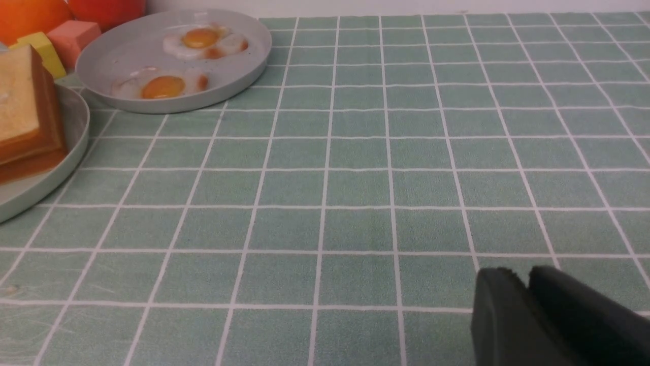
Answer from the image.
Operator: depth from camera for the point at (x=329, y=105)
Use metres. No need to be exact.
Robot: 0.42 metres
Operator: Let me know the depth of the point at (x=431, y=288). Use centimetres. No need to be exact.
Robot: 27 centimetres
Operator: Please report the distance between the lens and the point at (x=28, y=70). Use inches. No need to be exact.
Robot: 14 inches
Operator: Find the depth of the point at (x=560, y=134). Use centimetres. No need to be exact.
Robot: 37 centimetres
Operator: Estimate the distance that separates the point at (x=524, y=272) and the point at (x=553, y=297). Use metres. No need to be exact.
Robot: 0.19 metres
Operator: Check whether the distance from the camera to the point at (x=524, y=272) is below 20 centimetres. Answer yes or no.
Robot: no
